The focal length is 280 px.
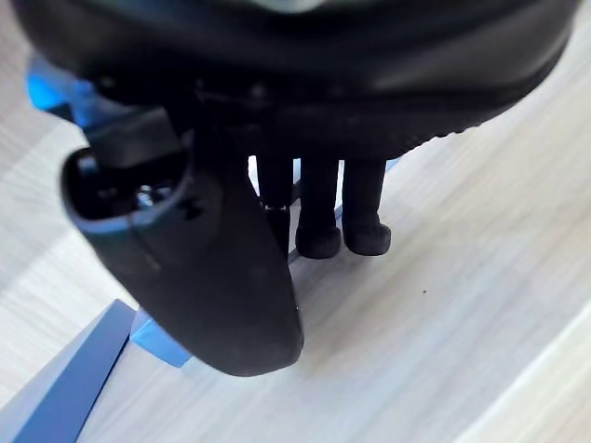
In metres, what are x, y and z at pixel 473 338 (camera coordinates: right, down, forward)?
(0.053, 0.035, 0.083)

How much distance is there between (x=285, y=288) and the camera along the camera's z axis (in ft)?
0.222

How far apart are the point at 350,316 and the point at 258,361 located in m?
0.058

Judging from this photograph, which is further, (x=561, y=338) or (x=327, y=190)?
(x=327, y=190)

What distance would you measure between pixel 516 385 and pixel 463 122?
0.214 ft

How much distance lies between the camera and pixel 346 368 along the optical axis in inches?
4.07

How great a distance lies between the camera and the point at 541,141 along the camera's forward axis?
4.89 inches

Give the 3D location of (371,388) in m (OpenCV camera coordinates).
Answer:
(0.025, 0.055, 0.092)

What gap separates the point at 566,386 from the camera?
6.1 centimetres

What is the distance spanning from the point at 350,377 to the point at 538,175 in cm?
10.9

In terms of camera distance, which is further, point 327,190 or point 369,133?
point 327,190

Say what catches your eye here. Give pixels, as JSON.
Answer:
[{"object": "blue folder", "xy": [64, 383]}]

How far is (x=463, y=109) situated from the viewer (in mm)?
57

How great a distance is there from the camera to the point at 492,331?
0.081m

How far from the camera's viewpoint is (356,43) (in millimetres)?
44

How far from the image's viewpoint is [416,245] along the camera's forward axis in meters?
0.127

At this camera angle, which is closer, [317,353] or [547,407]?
[547,407]

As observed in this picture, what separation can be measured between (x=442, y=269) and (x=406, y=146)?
0.059 m
